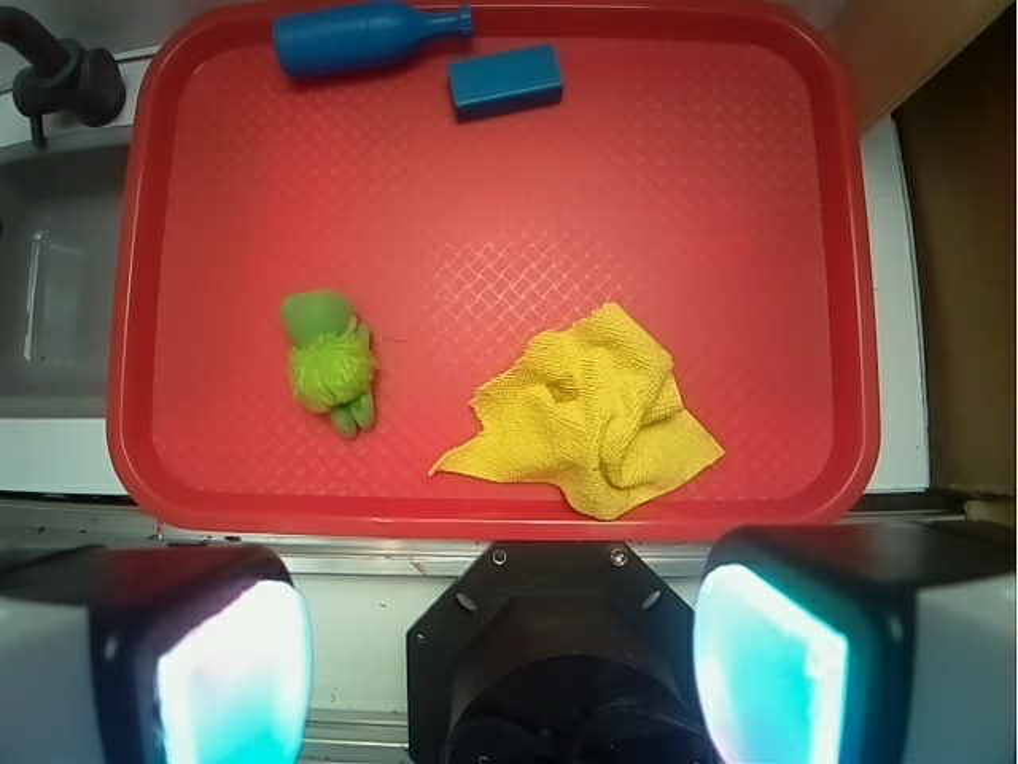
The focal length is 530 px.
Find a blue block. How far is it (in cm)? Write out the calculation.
Position in the image: (505, 81)
Edges: (450, 92), (560, 72)
Size in pixels = √((560 − 450)² + (92 − 72)²) = 112 px
True size ≈ 6.4 cm
Distance = focal length × true size / size in pixels = 530 × 6.4 / 112 = 30.3 cm
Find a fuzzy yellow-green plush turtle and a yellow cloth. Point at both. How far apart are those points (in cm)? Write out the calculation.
Fuzzy yellow-green plush turtle: pixel (330, 363), depth ≈ 26.7 cm
Yellow cloth: pixel (589, 417), depth ≈ 25.4 cm
Difference in the image plane ≈ 13.2 cm
Depth difference = 26.7 − 25.4 = 1.3 cm
Distance = √(difference in the image plane² + depth difference²) = √(13.2² + 1.3²) = 13.3 cm
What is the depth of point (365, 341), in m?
0.280
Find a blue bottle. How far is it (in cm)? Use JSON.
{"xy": [369, 35], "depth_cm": 29.0}
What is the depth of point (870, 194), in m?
0.292
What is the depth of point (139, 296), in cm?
29.2
